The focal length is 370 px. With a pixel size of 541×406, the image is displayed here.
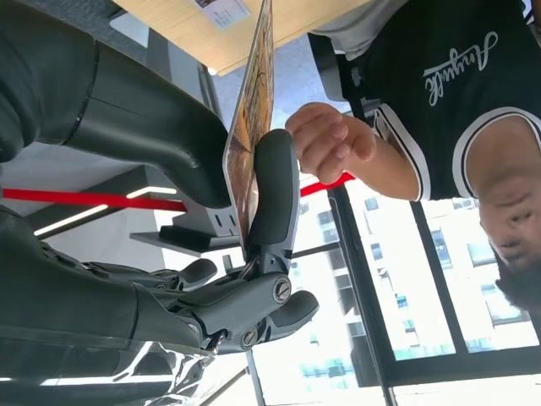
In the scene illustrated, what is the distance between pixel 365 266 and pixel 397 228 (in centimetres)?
49.7

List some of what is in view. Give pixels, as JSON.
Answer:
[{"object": "card", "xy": [250, 118]}]

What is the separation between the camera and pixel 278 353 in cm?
382.7

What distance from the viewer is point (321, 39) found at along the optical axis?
0.92m

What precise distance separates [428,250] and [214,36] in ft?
11.16

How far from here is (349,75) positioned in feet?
3.83

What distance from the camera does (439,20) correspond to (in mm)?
753

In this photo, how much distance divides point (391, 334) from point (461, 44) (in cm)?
324.5

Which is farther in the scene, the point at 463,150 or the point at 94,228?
the point at 94,228

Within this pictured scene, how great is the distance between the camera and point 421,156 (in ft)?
2.63

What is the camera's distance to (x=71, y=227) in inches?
133.23

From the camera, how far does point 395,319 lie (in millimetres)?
3498

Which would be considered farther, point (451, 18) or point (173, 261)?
point (173, 261)

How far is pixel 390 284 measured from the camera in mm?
3575

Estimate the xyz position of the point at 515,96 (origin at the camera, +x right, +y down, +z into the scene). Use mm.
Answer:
(453, -198, 692)

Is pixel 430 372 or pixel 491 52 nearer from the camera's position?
pixel 491 52

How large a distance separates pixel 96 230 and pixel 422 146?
310.5 cm

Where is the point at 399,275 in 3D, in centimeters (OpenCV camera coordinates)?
(124.4, 70.1, 356.7)
